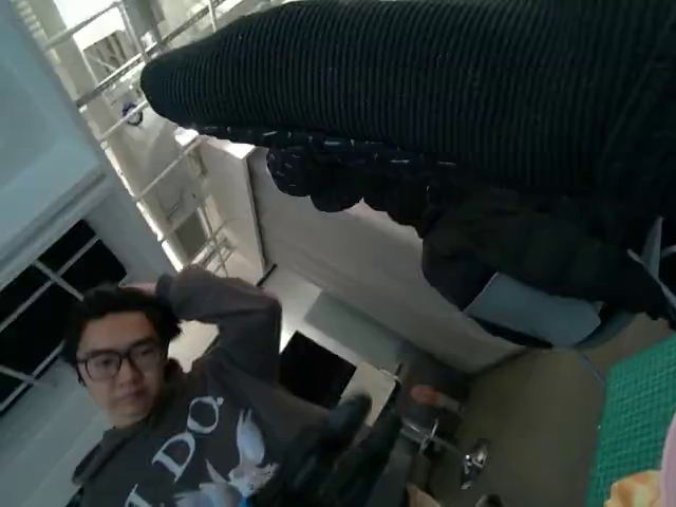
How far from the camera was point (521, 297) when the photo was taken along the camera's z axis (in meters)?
1.299

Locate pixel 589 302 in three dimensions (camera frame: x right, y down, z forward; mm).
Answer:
(711, 142, 1188)

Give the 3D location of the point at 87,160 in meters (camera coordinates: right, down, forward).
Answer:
(-1.189, -0.438, 2.012)

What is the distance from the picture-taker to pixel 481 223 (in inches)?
51.94

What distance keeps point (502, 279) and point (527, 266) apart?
10.2 cm

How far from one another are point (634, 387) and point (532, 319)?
3.097 feet

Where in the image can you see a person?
(180, 423)

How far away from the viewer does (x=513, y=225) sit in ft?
4.072

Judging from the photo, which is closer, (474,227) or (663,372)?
(663,372)

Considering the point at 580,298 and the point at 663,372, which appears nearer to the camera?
the point at 663,372

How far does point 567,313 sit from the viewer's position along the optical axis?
127.2 centimetres

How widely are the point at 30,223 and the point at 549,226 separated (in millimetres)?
2032

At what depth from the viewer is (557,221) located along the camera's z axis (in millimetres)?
1186

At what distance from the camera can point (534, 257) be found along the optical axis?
46.58 inches

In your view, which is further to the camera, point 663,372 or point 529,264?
point 529,264

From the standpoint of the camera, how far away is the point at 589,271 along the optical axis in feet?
3.704

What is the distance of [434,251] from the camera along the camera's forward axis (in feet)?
4.771

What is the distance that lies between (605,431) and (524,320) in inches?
37.80
